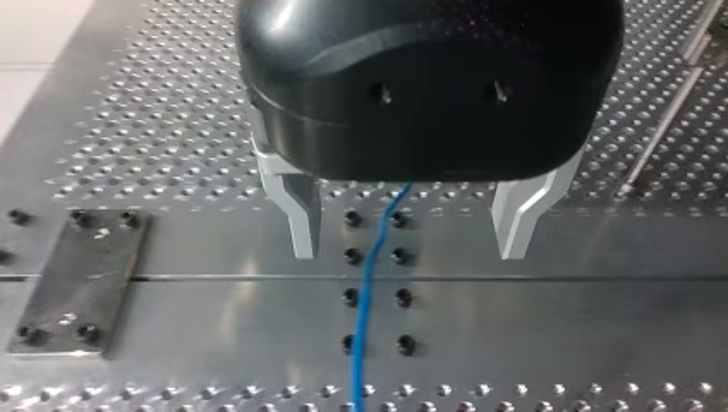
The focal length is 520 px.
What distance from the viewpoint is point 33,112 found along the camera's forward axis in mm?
402

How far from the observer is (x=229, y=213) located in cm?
34.4

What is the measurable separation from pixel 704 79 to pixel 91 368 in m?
0.52

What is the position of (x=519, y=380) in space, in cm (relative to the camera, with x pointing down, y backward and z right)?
(8.4, -27.8, 7.9)

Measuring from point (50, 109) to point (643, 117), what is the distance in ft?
1.55

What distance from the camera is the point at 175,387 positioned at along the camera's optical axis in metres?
0.27

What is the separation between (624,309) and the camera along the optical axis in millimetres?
308

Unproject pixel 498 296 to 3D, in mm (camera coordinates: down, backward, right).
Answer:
(44, -311, 77)

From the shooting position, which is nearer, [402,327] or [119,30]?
[402,327]

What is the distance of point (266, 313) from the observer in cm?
29.7

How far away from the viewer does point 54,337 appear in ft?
0.91

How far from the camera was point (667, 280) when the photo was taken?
32.3cm

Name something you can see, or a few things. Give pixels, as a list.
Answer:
- blue cable (368, 290)

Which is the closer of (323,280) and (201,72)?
(323,280)

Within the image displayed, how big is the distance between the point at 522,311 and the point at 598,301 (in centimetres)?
4.8

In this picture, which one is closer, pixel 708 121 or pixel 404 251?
pixel 404 251

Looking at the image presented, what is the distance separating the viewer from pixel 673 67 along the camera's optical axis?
0.47m

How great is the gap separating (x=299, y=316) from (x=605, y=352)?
0.17m
